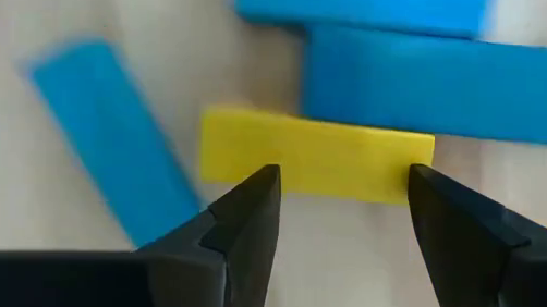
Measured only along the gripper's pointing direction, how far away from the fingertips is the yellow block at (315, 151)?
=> 0.5 centimetres
